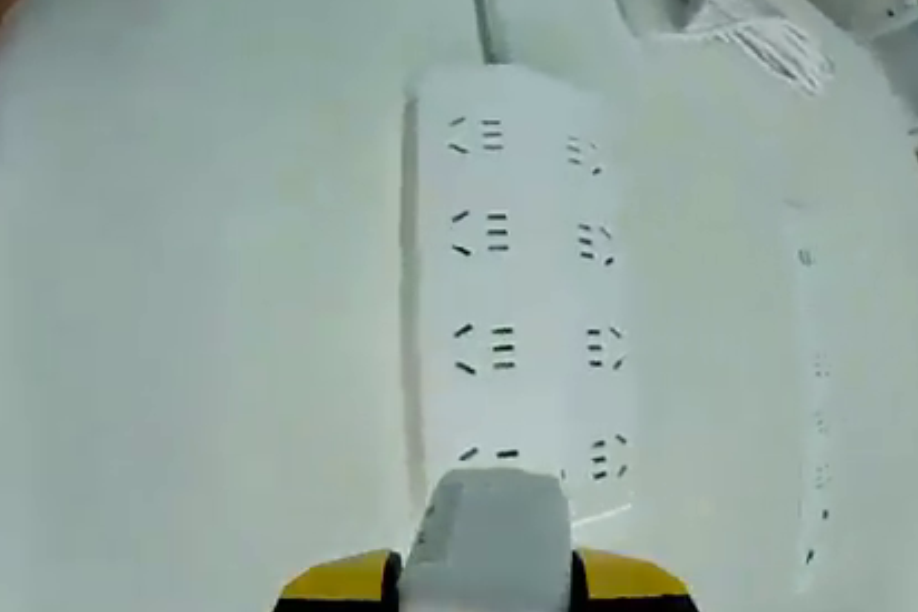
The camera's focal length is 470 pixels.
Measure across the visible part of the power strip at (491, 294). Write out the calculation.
Real span ≈ 9.3 cm
Edges: (404, 297), (620, 291)
Span in the image = sqrt((620 - 404)^2 + (297 - 291)^2) = 216 px
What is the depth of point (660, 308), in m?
0.241
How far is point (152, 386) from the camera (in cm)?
15.6
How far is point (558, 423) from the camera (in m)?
0.178
